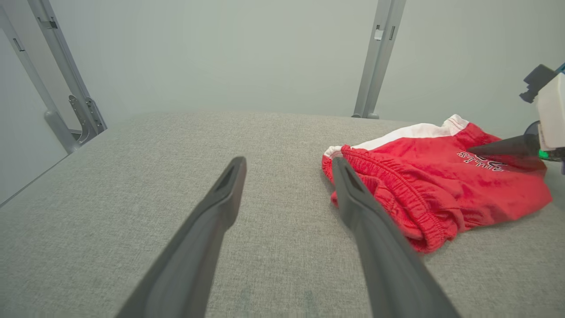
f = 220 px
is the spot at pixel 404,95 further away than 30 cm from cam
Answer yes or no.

Yes.

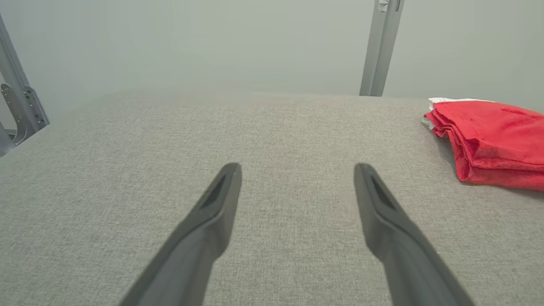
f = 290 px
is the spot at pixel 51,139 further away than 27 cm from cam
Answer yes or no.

Yes.

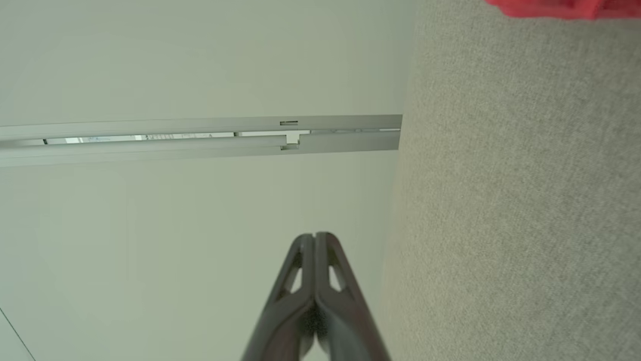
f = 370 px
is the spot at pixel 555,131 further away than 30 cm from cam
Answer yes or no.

No.

